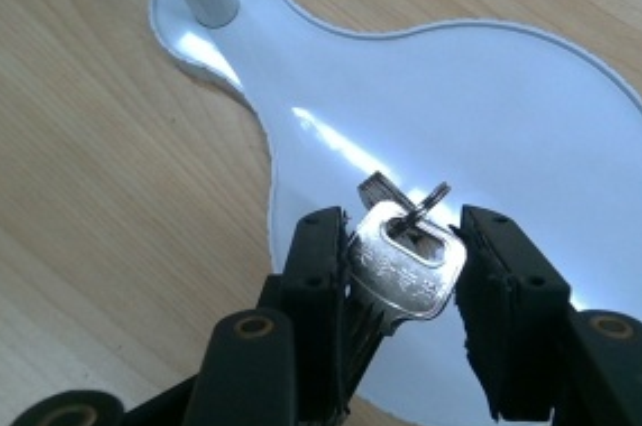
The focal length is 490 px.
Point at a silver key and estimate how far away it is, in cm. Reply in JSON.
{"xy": [402, 281], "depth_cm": 9.0}
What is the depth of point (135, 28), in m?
0.225
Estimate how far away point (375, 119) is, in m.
0.203
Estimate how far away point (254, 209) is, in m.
0.213
